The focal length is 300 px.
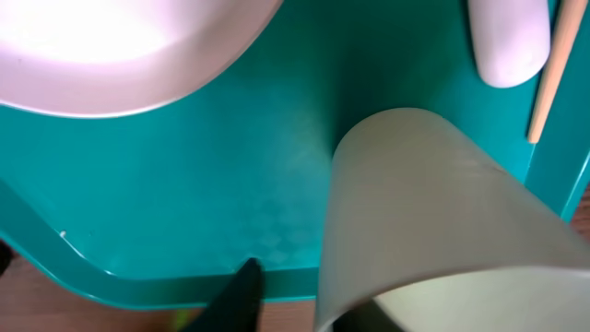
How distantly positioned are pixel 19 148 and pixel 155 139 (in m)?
0.07

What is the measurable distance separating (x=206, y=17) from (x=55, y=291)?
0.28 metres

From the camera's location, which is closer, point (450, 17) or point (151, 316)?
point (450, 17)

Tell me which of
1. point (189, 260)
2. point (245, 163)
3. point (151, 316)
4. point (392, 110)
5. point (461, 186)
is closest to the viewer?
point (461, 186)

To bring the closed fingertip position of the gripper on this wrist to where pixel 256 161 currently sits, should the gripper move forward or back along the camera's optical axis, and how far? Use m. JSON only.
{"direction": "forward", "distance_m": 0.052}

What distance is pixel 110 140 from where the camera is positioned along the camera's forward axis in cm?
14.6

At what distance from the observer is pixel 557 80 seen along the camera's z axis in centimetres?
11.1

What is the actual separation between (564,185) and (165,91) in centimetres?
16.9

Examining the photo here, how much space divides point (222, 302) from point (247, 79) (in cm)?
8.6

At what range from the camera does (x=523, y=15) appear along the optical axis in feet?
0.31

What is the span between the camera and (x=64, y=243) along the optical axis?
0.643ft

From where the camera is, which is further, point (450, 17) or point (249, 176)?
point (249, 176)

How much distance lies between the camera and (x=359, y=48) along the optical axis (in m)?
0.11

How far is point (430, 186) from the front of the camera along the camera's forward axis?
71 mm

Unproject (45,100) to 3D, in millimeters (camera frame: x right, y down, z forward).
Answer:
(-94, -25, 112)

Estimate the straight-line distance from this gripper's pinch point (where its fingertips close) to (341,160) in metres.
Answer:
0.04

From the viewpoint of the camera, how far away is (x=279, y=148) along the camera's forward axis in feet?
0.47

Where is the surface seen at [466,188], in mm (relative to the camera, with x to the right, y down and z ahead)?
(40, 5, 69)

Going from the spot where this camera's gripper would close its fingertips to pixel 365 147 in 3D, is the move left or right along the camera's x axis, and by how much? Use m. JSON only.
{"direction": "right", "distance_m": 0.025}

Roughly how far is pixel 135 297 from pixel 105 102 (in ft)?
0.54

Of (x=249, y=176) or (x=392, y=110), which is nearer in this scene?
(x=392, y=110)

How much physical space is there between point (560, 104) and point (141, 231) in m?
0.22

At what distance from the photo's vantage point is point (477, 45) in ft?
0.34

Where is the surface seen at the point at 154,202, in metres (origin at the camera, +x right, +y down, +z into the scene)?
(-0.081, 0.020, 0.171)

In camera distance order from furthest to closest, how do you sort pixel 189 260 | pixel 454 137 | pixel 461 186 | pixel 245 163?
pixel 189 260 > pixel 245 163 > pixel 454 137 > pixel 461 186

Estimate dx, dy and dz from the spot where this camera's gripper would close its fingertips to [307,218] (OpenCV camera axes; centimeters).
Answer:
(0.7, -0.5, 7.4)

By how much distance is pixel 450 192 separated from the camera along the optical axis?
68 mm
